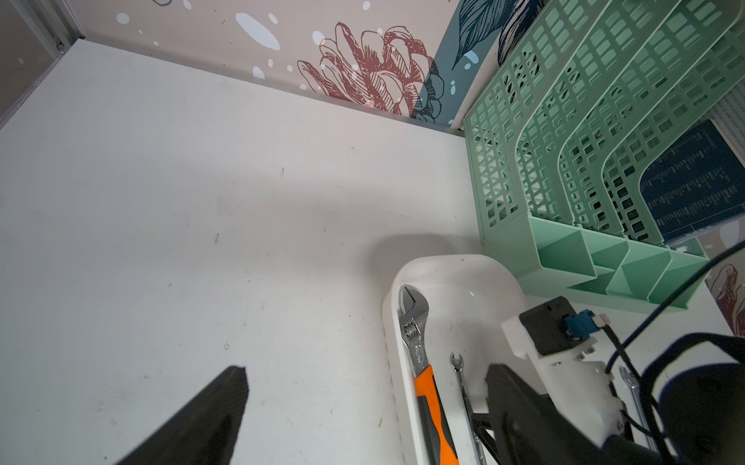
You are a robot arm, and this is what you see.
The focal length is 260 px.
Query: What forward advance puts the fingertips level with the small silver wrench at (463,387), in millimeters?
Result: 127mm
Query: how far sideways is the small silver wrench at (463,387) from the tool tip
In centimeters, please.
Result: 10.9cm right
